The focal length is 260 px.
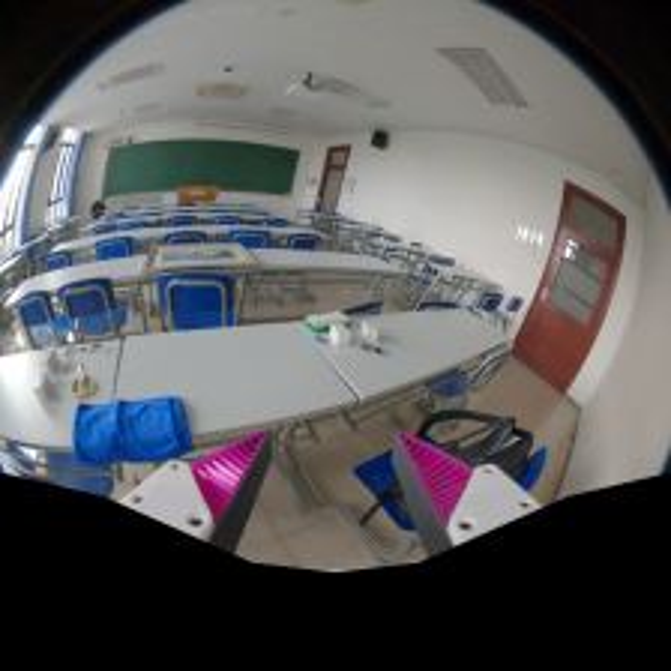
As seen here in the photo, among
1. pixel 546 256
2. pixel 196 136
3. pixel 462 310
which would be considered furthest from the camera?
pixel 196 136

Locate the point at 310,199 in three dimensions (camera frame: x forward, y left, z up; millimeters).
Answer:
(6927, 756, 3953)

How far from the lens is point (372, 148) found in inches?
188.90

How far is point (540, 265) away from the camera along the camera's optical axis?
2726 mm

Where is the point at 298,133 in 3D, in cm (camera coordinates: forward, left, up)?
(570.9, 107.0, 568.4)

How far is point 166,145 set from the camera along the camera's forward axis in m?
3.900

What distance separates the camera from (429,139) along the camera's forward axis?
3.652 m

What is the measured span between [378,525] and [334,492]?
291mm

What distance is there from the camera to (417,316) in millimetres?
1269

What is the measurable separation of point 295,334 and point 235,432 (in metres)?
0.429

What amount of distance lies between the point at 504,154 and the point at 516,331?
2815 millimetres

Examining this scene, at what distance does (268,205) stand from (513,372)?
7.033 meters

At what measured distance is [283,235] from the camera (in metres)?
2.385

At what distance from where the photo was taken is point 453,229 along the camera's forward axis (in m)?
3.800

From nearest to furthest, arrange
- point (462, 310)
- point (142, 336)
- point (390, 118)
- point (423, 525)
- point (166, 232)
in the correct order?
point (423, 525) < point (142, 336) < point (462, 310) < point (166, 232) < point (390, 118)

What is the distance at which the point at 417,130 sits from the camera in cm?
378.3

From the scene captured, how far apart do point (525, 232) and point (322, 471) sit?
3880mm

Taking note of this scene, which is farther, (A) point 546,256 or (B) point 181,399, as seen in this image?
(A) point 546,256

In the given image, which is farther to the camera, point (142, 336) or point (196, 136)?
point (196, 136)

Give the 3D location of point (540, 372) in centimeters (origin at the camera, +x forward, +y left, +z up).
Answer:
(302.2, -310.2, -58.2)

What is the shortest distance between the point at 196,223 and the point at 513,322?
447.5 centimetres

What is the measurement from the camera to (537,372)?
10.055 ft

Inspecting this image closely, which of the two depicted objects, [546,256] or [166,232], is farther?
[546,256]
